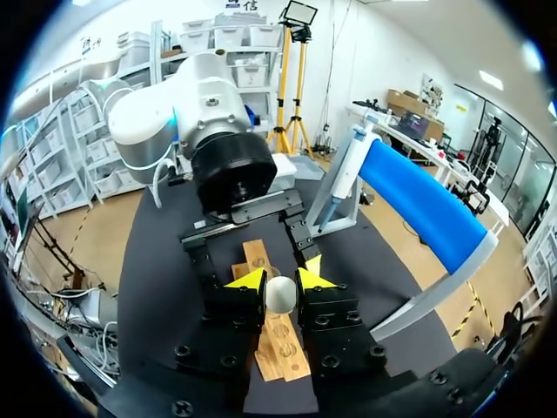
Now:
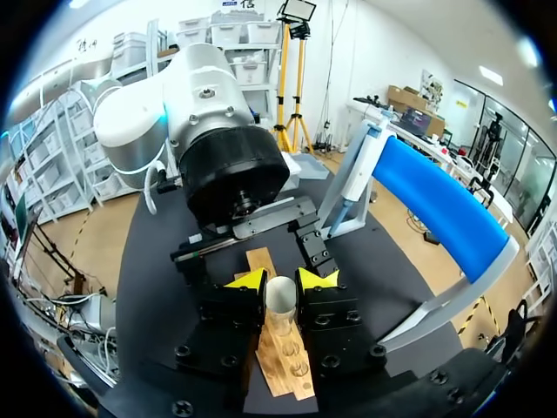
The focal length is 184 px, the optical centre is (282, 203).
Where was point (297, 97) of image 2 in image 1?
[297, 100]
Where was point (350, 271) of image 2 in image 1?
[339, 265]
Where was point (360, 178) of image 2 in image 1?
[347, 178]
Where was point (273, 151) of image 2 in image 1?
[265, 152]
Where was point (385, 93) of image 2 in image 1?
[385, 97]
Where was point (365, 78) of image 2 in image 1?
[365, 82]
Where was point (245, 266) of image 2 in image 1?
[242, 257]
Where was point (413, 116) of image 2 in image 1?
[412, 120]
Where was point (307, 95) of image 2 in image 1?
[307, 98]
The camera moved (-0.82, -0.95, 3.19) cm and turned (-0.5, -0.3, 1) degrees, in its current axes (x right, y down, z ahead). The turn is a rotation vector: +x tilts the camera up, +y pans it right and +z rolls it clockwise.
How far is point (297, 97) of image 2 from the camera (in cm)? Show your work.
Match in image 1: (297, 100)
Lens distortion: too large to triangulate
Depth by eye ≈ 167.4 cm
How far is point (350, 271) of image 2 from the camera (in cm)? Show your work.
Match in image 1: (339, 265)
Lens distortion: too large to triangulate
Depth by eye ≈ 34.9 cm
